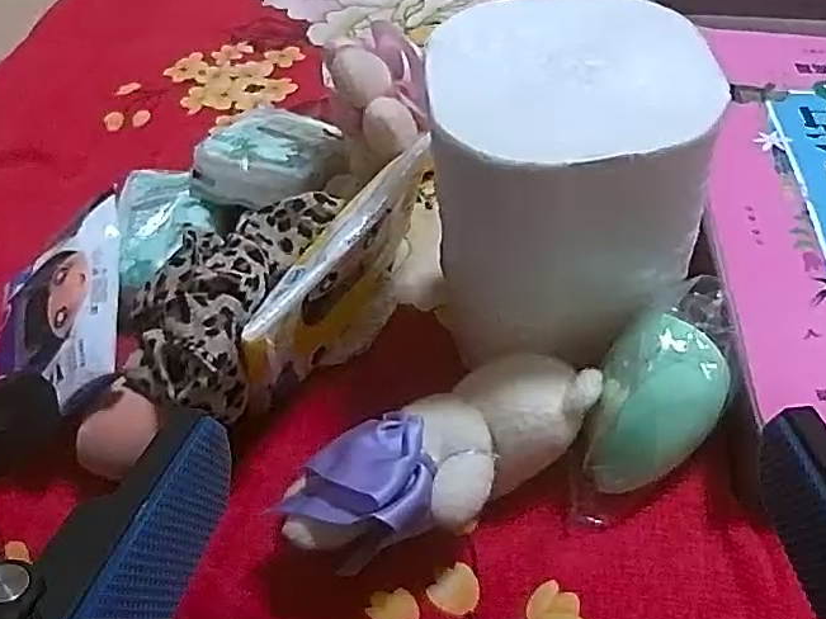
> If y coordinates were measured upward from the bottom edge of the photo, which of the leopard-print scrunchie or the green sponge would have the smaller y?
a) the leopard-print scrunchie
b) the green sponge
b)
> If objects are stored in an array ordered by image column, with index 0 at the left, which gets the last index: the green sponge or the leopard-print scrunchie?
a) the leopard-print scrunchie
b) the green sponge
b)
> If we keep only the pixel columns to the right of the leopard-print scrunchie's center, is the green sponge's center kept?
a) yes
b) no
a)
> If I'm facing the camera, should I look to my left or right of the purple bow to find the white paper roll?
a) right
b) left
b)
> A guess about which side of the purple bow the white paper roll is on turned out correct. Which side was guessed, left or right?
a) right
b) left
a)
